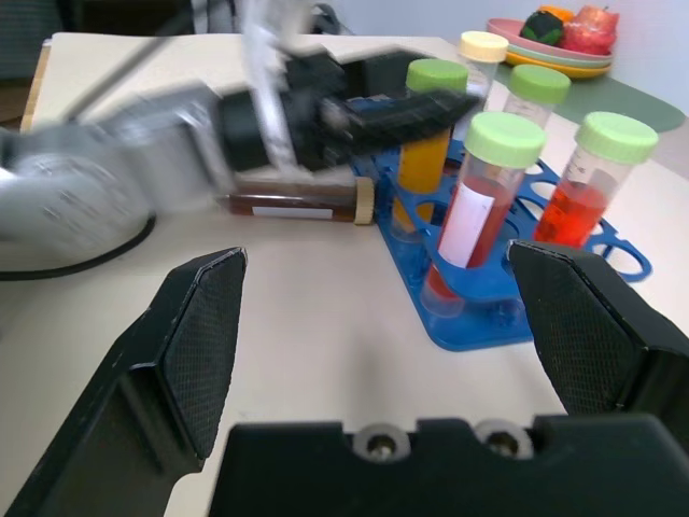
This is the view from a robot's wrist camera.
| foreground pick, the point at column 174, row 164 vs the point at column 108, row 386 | The point at column 108, row 386 |
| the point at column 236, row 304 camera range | 3.8 inches |
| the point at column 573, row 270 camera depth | 3.1 inches |
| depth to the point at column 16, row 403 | 7.8 inches |
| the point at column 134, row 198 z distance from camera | 8.9 inches |
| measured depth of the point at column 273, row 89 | 8.3 inches |
